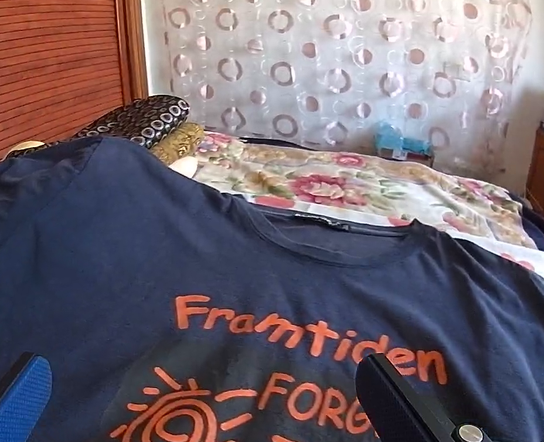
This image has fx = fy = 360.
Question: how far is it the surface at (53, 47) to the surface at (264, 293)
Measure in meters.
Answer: About 1.039m apart.

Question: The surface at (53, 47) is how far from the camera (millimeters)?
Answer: 851mm, roughly.

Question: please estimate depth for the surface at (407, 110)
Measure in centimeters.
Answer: Estimated at 188.9cm.

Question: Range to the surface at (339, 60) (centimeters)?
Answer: It's 186.8cm away.

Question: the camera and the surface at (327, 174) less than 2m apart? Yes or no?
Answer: yes

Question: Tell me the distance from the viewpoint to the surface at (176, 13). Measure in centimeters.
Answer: Roughly 191.2cm from the viewpoint.

